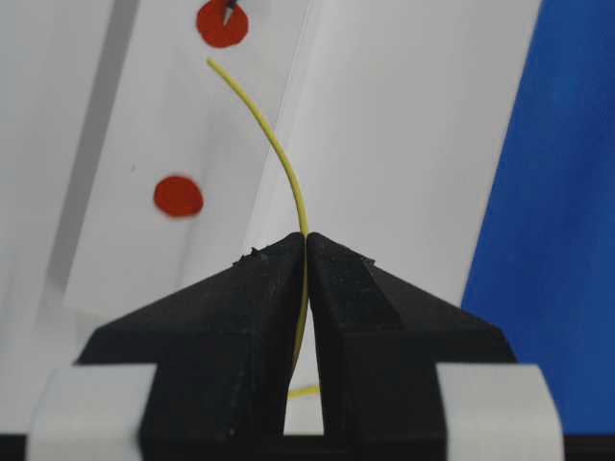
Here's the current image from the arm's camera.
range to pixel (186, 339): 7.5 centimeters.
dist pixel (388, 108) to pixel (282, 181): 4.8 centimeters.
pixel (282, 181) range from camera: 22.8 centimeters.
